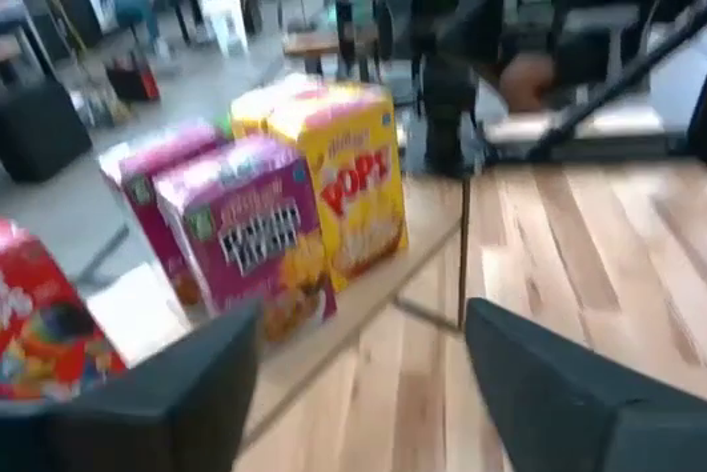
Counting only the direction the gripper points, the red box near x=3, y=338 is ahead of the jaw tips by 0.08 m.
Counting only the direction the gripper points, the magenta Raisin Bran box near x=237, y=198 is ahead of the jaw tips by 0.11 m.
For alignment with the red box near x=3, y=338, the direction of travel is left.
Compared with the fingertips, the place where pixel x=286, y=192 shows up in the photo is higher.
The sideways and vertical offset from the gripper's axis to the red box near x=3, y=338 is 0.17 m left and 0.06 m down.
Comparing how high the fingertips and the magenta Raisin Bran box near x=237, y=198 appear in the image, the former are lower.
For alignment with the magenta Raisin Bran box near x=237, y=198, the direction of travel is left.
